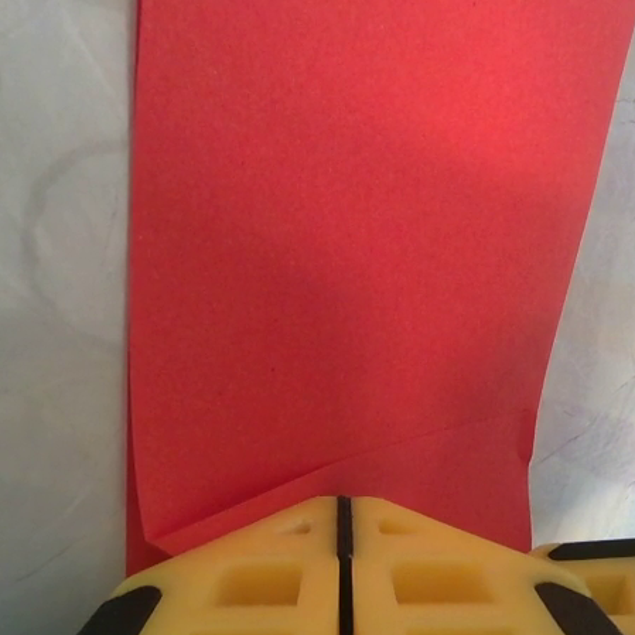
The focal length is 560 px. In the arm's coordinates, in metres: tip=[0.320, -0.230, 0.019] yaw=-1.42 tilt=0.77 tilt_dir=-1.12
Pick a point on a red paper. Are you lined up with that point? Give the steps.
Red paper: pixel (368, 150)
Spot straight below the gripper: (334, 519)
Gap right in the image ≈ 0.005 m
Gap up in the image ≈ 0.060 m
Image right, in the arm's axes = (cos(yaw), sin(yaw)) = (cos(-1.42), sin(-1.42)) = (0.150, -0.989)
Image up, in the arm's axes = (-sin(yaw), cos(yaw)) = (0.989, 0.150)
Move = gap right * image right + gap up * image up = 0.005 * (0.150, -0.989) + 0.060 * (0.989, 0.150) = (0.060, 0.004) m
New position = tip + move = (0.320, -0.230) + (0.060, 0.004) = (0.380, -0.226) m
Distance to move = sqrt(0.060^2 + 0.004^2) = 0.060 m
Lined up (within 0.02 m)? 0.060 >= 0.02, so no
